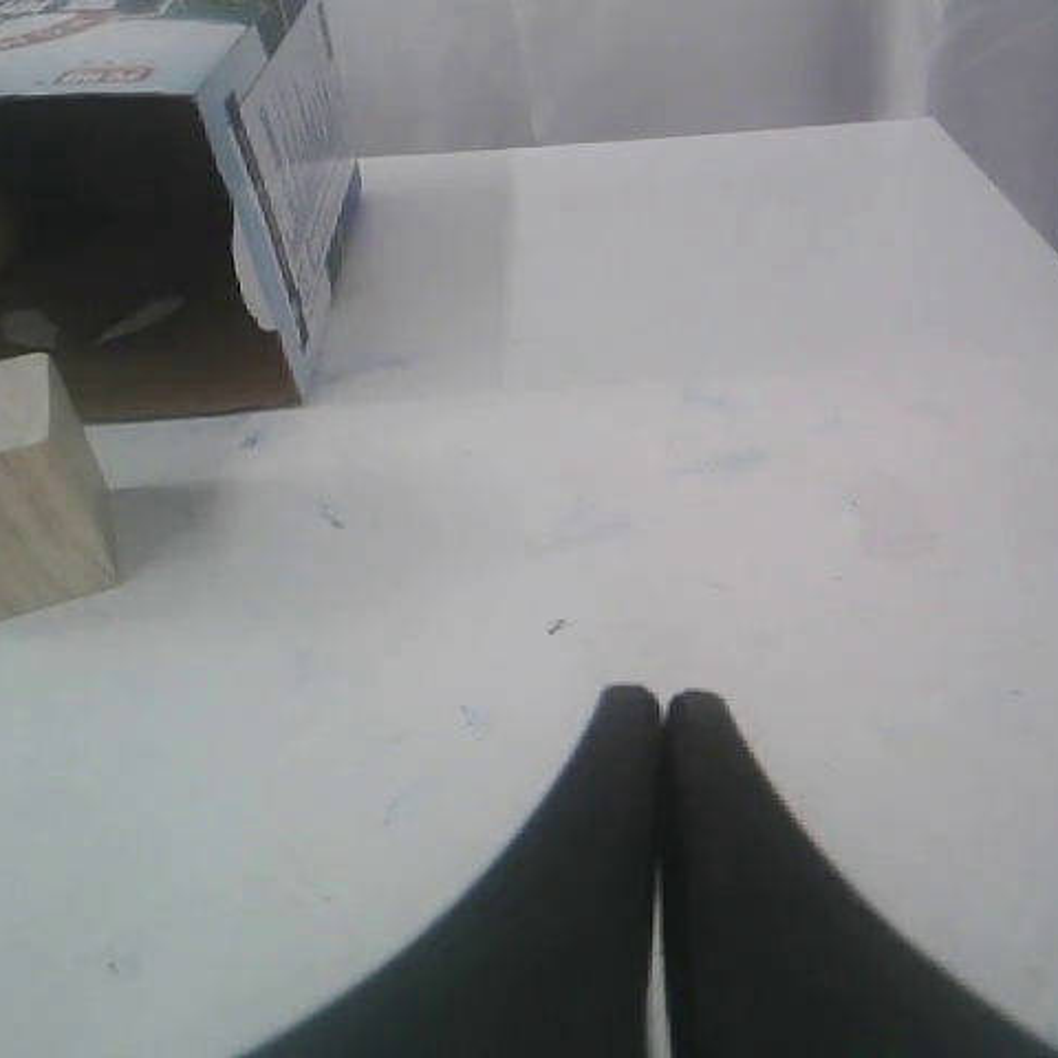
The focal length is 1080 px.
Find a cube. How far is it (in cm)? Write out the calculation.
Position in the image: (27, 486)
Endpoints: (39, 353), (39, 607)
Size in the image = 607 - 353 = 254 px
Physical size ≈ 8.8 cm
Distance from the camera = focal length * physical size / size in the image = 1080 * 8.8 / 254 = 37.4 cm
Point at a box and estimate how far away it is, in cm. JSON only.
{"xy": [292, 135], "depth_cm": 48.0}
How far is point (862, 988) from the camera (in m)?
0.066
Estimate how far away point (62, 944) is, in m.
0.277
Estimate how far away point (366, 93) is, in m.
0.805
